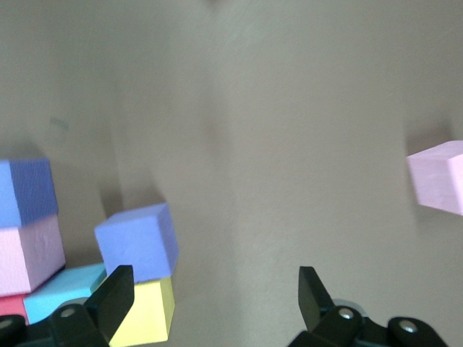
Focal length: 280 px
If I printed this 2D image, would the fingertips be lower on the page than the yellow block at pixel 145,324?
no
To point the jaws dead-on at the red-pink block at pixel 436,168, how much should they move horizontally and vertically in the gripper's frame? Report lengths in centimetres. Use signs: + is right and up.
[+22.6, +5.9]
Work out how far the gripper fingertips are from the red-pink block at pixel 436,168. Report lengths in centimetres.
27.2
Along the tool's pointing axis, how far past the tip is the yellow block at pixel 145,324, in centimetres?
8.6
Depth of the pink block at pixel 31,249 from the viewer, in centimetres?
26.1
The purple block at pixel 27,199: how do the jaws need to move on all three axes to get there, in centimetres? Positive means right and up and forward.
[-18.2, +3.3, +9.8]
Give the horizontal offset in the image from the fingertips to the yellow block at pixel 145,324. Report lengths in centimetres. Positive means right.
-7.1
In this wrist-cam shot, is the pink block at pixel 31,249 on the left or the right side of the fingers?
left
